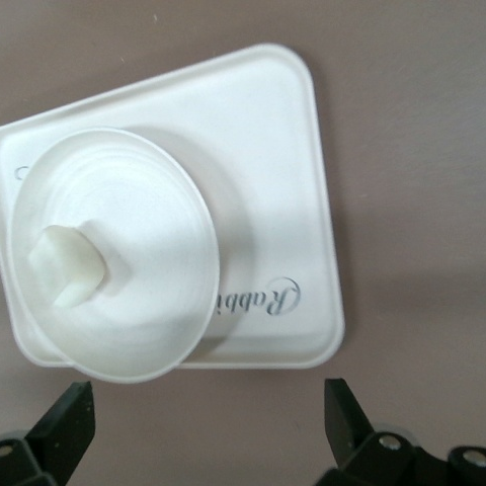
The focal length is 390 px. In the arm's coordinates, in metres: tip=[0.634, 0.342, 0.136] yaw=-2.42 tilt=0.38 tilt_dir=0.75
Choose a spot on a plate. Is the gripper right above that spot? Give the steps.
Plate: pixel (142, 303)
Where the gripper would land: (286, 305)
Offset right in the picture ≈ -0.122 m
Offset up in the picture ≈ -0.009 m
Picture right, in the arm's axes = (cos(yaw), sin(yaw)) = (cos(-2.42), sin(-2.42)) = (-0.751, -0.661)
Picture up, in the arm's axes = (-sin(yaw), cos(yaw)) = (0.661, -0.751)
Move = offset right × picture right + offset up × picture up = -0.122 × (-0.751, -0.661) + (-0.009) × (0.661, -0.751) = (0.086, 0.087) m
Target = tip + move = (0.634, 0.342) + (0.086, 0.087) = (0.720, 0.429) m
Distance to move = √(0.086² + 0.087²) = 0.122 m
Lined up (within 0.02 m)? 0.122 ≥ 0.02, so no
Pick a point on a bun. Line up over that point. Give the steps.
Bun: pixel (66, 265)
Where the gripper would land: (286, 305)
Offset right in the picture ≈ -0.156 m
Offset up in the picture ≈ 0.030 m
Picture right, in the arm's axes = (cos(yaw), sin(yaw)) = (cos(-2.42), sin(-2.42)) = (-0.751, -0.661)
Picture up, in the arm's axes = (-sin(yaw), cos(yaw)) = (0.661, -0.751)
Move = offset right × picture right + offset up × picture up = -0.156 × (-0.751, -0.661) + 0.030 × (0.661, -0.751) = (0.137, 0.081) m
Target = tip + move = (0.634, 0.342) + (0.137, 0.081) = (0.771, 0.423) m
Distance to move = √(0.137² + 0.081²) = 0.159 m
Lined up before the move (within 0.02 m)? 0.159 ≥ 0.02, so no
